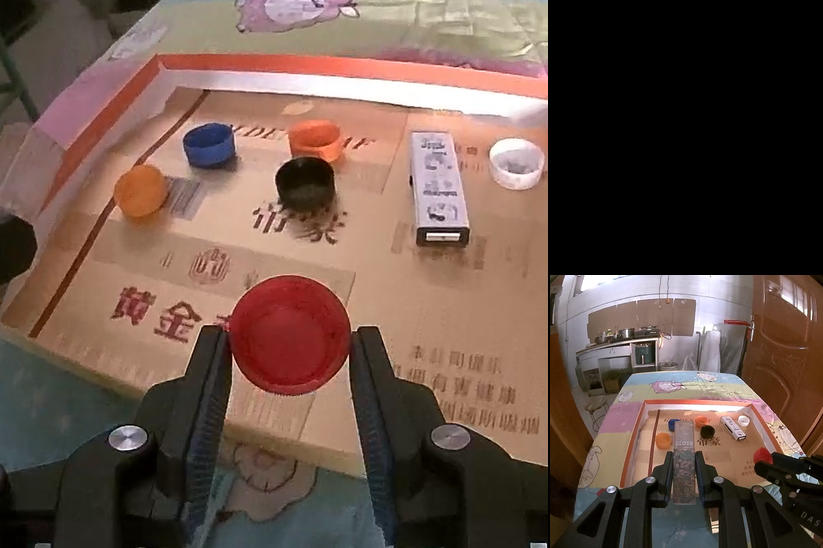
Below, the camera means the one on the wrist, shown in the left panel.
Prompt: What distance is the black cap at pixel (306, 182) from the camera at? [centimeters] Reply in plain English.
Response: In this image, the depth of the black cap at pixel (306, 182) is roughly 26.0 centimeters.

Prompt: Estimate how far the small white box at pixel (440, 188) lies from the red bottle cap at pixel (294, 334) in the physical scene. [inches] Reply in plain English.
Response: The segment joining the red bottle cap at pixel (294, 334) and the small white box at pixel (440, 188) has a length of 5.6 inches.

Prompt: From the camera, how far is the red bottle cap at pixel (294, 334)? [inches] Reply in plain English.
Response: In this image, the depth of the red bottle cap at pixel (294, 334) is roughly 4.9 inches.

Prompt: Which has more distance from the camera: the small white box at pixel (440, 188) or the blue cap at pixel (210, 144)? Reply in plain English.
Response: Ranking the blue cap at pixel (210, 144) and the small white box at pixel (440, 188) by depth, the farther comes out as the blue cap.

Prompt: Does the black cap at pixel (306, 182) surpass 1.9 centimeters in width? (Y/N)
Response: Y.

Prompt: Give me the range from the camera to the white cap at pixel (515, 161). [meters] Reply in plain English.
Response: The white cap at pixel (515, 161) sits 0.255 meters from the camera.

